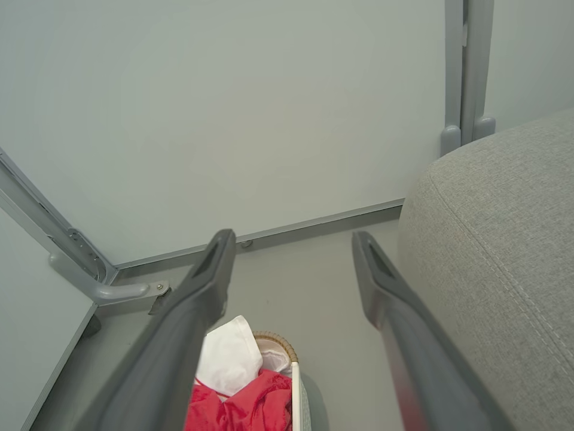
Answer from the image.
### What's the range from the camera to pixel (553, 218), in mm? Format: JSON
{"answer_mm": 230}

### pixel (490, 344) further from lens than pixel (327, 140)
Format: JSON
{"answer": false}

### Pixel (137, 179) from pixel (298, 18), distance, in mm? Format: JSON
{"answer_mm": 479}

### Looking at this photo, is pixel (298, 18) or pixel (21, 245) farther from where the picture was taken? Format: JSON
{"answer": "pixel (21, 245)"}

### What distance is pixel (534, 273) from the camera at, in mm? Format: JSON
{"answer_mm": 215}

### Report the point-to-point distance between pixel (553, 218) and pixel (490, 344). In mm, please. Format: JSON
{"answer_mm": 112}

